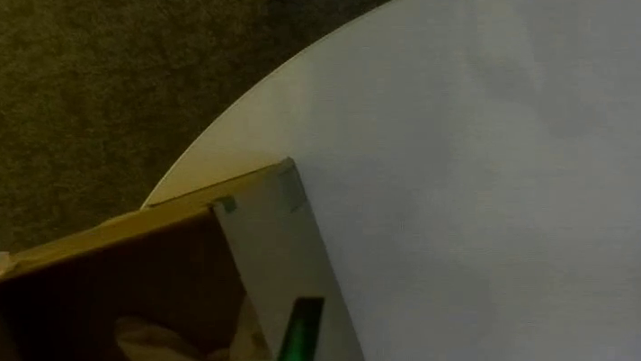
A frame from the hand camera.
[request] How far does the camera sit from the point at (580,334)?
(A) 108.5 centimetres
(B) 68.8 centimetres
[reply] B
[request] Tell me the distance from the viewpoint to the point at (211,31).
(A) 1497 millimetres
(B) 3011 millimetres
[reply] A
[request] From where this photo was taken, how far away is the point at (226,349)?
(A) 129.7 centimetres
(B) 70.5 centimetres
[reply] B
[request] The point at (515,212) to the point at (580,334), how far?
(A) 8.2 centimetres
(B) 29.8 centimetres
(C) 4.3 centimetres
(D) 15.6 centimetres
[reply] D
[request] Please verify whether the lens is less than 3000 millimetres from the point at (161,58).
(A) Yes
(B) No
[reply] A
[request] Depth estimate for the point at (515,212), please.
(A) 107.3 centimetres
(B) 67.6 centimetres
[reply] B
